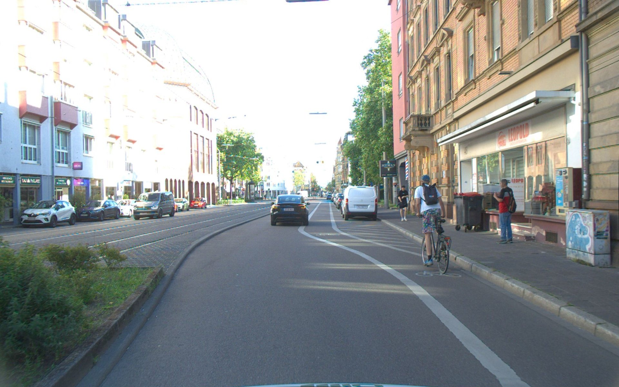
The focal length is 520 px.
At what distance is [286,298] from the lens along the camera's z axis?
7.88m

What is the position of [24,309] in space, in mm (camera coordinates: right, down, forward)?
(-2367, 928, 4256)

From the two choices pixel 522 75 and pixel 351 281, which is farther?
pixel 522 75

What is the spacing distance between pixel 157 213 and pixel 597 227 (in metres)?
32.8

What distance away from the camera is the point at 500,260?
11289 millimetres

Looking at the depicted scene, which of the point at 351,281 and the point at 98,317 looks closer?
the point at 98,317

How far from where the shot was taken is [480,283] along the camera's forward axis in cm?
937

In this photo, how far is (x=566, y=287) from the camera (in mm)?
8052

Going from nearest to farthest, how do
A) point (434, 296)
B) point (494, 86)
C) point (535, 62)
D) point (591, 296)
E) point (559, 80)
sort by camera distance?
point (591, 296) → point (434, 296) → point (559, 80) → point (535, 62) → point (494, 86)

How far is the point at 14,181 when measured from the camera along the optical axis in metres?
32.0

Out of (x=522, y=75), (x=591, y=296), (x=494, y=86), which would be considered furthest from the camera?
(x=494, y=86)

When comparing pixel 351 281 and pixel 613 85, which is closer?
pixel 351 281

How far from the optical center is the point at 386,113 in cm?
4812

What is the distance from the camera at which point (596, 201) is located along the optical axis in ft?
35.7

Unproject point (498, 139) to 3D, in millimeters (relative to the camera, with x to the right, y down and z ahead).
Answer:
(5991, -1583, 16939)

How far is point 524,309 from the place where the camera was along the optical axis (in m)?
7.25

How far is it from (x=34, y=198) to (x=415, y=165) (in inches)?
1132

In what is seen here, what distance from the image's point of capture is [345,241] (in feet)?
57.8

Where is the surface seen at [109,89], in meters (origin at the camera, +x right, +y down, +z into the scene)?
(-17.90, -8.40, 45.40)

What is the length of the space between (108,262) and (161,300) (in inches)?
80.1

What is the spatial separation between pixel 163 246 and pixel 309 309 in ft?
30.5

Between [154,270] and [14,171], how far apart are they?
27.5 m

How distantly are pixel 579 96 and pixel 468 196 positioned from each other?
7.26 m
